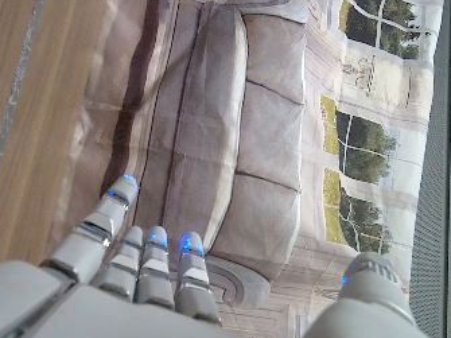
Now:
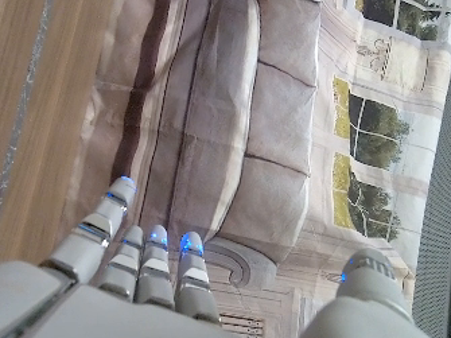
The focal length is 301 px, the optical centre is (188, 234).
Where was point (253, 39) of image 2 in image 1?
[241, 59]
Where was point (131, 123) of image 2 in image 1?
[120, 142]
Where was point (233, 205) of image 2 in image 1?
[225, 223]
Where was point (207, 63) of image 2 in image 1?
[196, 83]
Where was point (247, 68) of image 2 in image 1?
[235, 87]
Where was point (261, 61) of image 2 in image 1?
[249, 80]
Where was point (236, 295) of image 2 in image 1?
[229, 314]
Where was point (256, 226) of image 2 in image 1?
[248, 244]
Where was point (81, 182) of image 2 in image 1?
[69, 202]
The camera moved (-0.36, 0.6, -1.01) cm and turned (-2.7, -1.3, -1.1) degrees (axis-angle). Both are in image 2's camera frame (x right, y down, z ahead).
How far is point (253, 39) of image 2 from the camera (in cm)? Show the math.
Same point in image 1: (241, 59)
Lens distortion: small, but non-square pixels can throw off triangulation
Depth by eye ≈ 59.7 cm
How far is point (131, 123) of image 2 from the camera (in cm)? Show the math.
Same point in image 1: (120, 142)
Lens distortion: small, but non-square pixels can throw off triangulation
Depth by eye ≈ 56.5 cm
